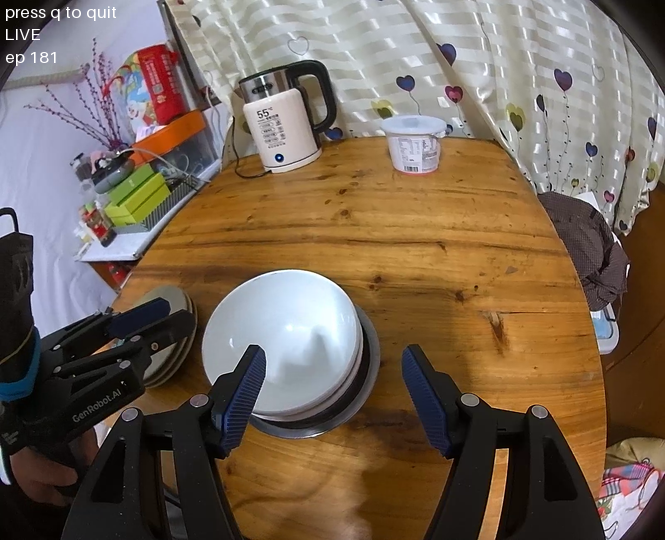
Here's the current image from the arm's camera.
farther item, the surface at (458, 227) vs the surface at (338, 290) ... The surface at (458, 227).
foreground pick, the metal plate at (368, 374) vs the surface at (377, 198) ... The metal plate at (368, 374).
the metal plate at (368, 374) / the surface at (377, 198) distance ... 0.287 m.
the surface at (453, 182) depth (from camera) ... 0.370 m.
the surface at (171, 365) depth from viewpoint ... 0.235 m.
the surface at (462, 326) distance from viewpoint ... 0.216 m.
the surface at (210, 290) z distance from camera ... 0.327 m.
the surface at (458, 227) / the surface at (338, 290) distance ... 0.214 m.
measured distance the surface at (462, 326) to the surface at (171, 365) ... 0.307 m.
